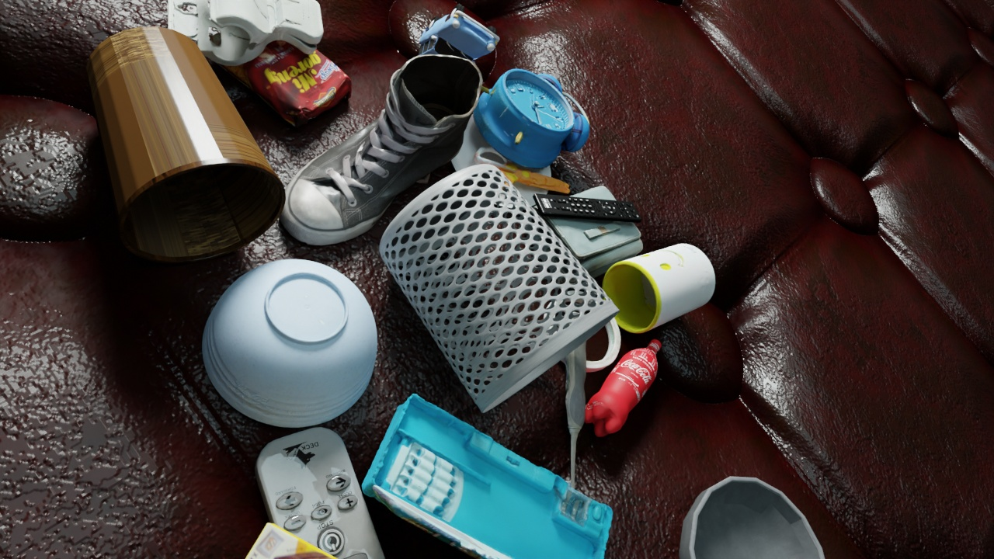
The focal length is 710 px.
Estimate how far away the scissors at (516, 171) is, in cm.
83.5
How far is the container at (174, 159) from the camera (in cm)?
61.3
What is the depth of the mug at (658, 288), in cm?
81.7
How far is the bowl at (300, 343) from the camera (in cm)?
60.1
